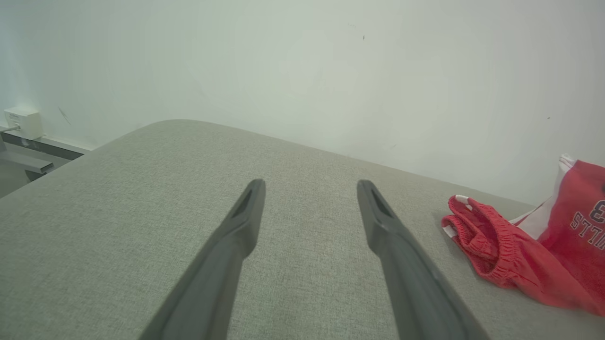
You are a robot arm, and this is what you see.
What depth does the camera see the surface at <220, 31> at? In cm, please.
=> Somewhere near 57.3 cm.
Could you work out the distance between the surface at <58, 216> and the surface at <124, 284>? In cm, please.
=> Roughly 12.3 cm.
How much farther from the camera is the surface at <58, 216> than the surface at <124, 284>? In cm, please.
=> 3.9 cm farther.
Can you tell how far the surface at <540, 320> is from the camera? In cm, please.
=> The camera is 23.8 cm from the surface at <540, 320>.
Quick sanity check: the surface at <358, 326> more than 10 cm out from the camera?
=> Yes.
